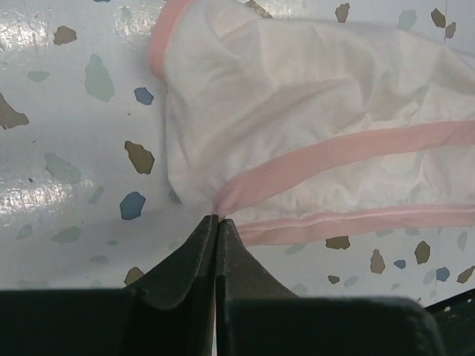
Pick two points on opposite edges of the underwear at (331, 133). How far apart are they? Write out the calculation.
True span ≈ 12.3 cm
Edges: (331, 22), (331, 236)
Apparent span = 236 − 22 = 214 px
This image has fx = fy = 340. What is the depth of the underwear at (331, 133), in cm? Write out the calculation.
Depth = focal length × true span ÷ apparent span = 340 × 12.3 ÷ 214 = 19.5 cm
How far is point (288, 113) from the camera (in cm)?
18.0
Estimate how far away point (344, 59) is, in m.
0.179
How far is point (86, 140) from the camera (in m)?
0.164
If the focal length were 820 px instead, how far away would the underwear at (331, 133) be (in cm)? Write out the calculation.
Depth = focal length × true span ÷ apparent span = 820 × 12.3 ÷ 214 = 47.1 cm
